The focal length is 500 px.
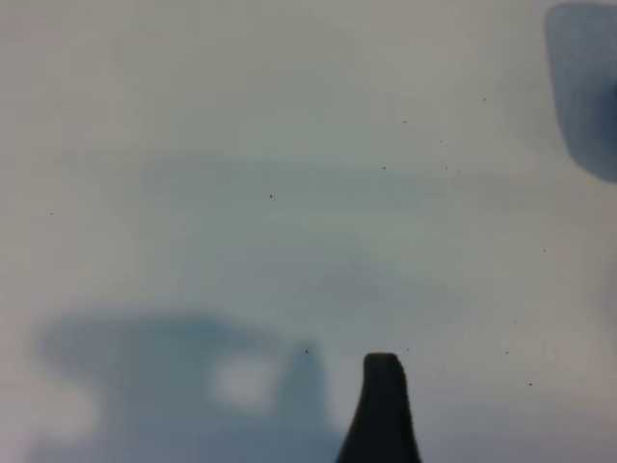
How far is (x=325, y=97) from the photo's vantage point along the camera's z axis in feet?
1.160

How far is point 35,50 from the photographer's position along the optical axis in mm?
340

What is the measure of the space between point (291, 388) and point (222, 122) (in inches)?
6.88

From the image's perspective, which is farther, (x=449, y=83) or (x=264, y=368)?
(x=449, y=83)

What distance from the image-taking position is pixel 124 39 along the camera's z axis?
353 mm

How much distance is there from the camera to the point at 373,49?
383 mm

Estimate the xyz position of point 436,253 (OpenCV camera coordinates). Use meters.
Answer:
(0.075, 0.021, 0.307)

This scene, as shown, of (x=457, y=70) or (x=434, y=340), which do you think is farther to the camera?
(x=457, y=70)

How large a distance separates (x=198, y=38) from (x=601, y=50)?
322mm

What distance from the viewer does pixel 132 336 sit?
26.4 centimetres

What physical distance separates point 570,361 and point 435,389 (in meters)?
0.082

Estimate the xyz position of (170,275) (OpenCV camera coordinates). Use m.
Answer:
(-0.081, 0.032, 0.280)

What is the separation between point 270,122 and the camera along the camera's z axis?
337 millimetres

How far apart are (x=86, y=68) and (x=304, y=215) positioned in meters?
0.180

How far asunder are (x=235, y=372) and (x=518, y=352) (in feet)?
0.521

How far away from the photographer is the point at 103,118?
1.055 ft

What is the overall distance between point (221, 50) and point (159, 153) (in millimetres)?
98

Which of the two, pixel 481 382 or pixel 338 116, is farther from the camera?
pixel 338 116

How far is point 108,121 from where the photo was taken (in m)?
0.321

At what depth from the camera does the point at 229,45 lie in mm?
364

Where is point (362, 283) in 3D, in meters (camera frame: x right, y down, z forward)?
(0.028, 0.038, 0.292)
